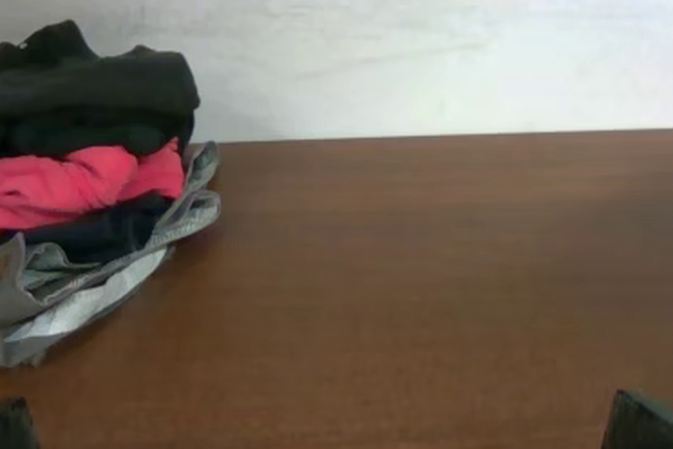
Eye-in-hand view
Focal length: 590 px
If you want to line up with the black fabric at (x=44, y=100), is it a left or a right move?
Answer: Left
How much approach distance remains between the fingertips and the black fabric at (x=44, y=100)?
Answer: 29.3cm
